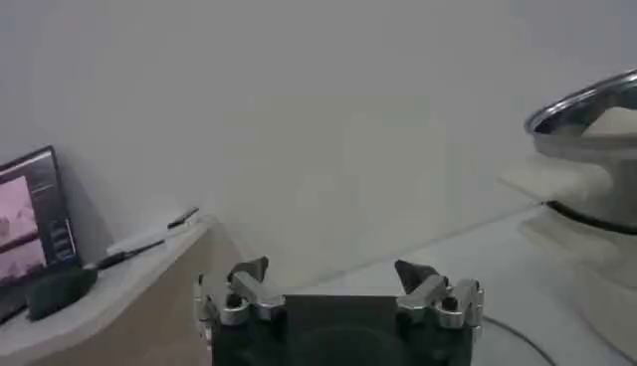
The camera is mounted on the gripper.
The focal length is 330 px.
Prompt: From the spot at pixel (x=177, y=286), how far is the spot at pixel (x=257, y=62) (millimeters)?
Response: 473 millimeters

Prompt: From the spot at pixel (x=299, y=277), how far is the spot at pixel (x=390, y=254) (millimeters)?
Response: 190 millimeters

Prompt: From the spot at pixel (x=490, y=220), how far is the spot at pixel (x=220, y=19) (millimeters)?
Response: 610 millimeters

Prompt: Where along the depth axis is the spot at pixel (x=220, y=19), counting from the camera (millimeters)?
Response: 565 millimeters

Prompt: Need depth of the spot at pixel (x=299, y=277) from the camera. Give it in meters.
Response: 0.665 meters

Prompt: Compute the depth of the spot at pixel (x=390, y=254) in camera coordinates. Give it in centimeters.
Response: 64.4 centimeters

